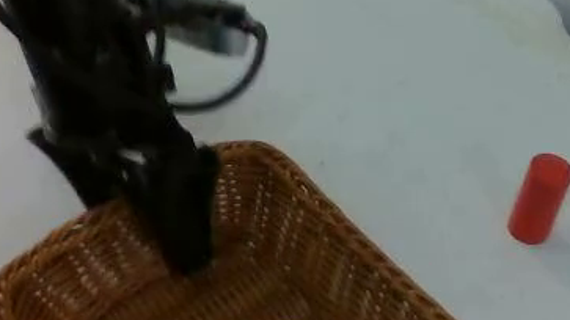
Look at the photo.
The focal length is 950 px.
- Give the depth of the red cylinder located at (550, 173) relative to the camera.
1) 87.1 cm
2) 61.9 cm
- 2
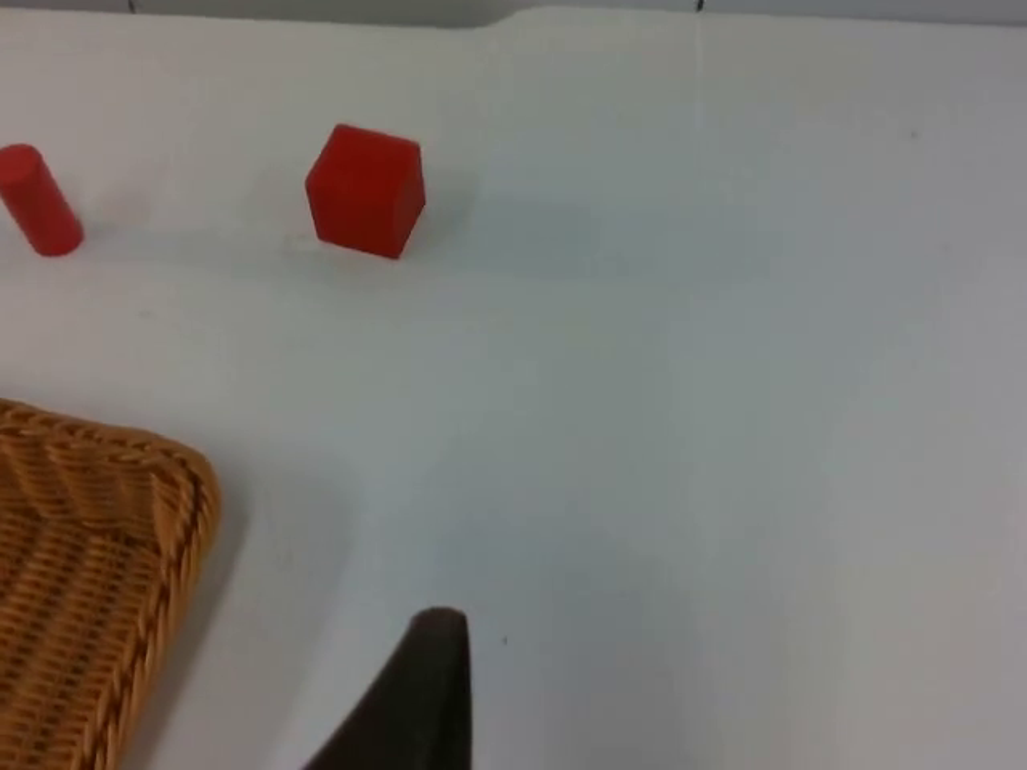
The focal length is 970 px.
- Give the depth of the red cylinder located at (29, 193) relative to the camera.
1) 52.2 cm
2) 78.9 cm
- 1
